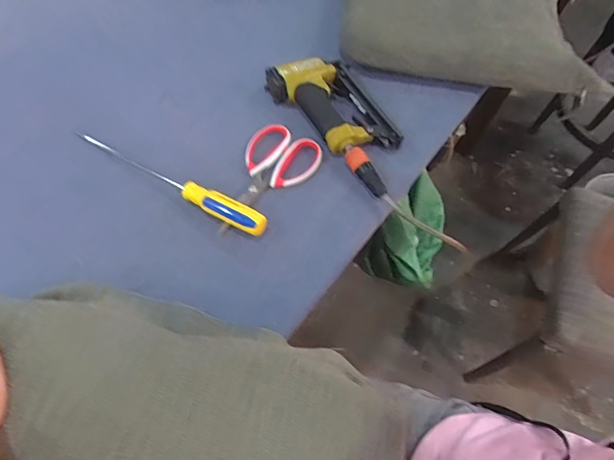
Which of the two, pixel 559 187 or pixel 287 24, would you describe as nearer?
pixel 287 24

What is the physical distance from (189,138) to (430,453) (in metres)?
0.517

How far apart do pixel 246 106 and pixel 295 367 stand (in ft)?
1.394

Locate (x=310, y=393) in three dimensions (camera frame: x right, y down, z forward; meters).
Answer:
(0.003, 0.150, 0.369)

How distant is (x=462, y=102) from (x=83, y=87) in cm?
60.1

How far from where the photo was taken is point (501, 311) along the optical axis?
1277 mm

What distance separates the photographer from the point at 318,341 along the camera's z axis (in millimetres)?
1143

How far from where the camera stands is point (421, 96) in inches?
26.22

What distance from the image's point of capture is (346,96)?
638mm

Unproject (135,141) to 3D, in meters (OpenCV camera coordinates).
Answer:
(-0.240, -0.125, 0.565)

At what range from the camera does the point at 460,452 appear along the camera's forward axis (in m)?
0.441

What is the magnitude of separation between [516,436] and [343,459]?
219 mm

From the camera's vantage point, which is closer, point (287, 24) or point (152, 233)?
point (152, 233)

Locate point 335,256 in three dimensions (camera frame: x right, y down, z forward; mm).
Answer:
(35, 33, 504)

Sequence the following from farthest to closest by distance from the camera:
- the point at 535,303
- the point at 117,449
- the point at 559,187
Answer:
the point at 559,187
the point at 535,303
the point at 117,449

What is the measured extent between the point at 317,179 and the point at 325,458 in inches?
13.26

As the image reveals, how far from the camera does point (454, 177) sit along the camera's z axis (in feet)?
4.978

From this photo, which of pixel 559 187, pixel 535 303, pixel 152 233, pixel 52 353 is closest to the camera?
pixel 52 353

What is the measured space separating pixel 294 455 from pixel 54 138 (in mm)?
495

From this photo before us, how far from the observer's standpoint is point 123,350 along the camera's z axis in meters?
0.371

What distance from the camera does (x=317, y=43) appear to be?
2.259 feet

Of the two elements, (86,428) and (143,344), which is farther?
(143,344)

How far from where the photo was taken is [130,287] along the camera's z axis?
17.96 inches
